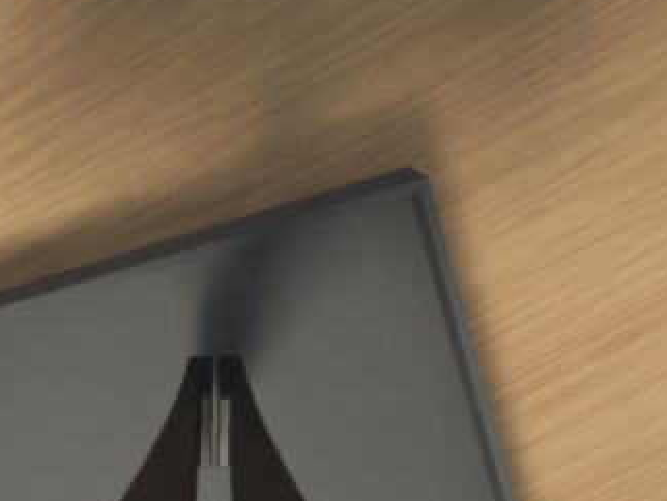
the tray at 108,371 depth estimate (millimeters) = 146
the surface at 562,323 depth estimate (millimeters) = 161
the surface at 94,191 depth estimate (millimeters) = 140
the surface at 295,359 depth estimate (millimeters) = 152
